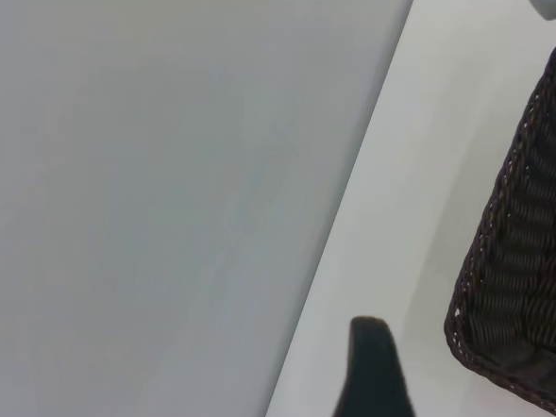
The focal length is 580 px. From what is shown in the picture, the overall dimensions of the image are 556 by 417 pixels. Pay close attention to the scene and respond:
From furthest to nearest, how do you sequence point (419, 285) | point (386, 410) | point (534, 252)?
point (419, 285)
point (534, 252)
point (386, 410)

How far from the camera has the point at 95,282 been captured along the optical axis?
577 millimetres

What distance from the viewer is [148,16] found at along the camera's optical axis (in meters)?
0.532

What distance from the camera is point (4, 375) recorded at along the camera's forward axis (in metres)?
0.548

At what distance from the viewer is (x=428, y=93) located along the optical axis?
707mm

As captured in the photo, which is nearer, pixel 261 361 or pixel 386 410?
pixel 386 410

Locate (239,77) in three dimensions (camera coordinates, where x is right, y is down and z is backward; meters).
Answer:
(-0.041, -0.138, -0.611)

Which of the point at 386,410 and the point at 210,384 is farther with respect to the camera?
the point at 210,384

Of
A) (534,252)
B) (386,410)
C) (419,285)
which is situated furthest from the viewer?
(419,285)

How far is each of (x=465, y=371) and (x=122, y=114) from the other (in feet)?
1.422

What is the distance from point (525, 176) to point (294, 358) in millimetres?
410

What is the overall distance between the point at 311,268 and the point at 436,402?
233 millimetres

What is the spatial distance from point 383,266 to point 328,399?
6.83 inches

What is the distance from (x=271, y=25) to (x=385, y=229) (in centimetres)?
27.4

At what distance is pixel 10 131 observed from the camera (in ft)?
1.601

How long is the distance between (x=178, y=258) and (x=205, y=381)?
0.581 ft

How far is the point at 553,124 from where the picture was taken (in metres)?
0.428

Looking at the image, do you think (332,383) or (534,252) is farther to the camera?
(332,383)

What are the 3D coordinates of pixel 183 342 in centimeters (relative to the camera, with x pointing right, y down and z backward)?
(-10.9, 15.6, -66.8)

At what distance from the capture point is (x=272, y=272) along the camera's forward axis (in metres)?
0.726

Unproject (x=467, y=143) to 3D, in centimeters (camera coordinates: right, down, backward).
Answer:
(21.5, -7.4, -66.2)

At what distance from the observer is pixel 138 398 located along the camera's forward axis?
64.8 centimetres

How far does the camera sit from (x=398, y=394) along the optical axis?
93mm
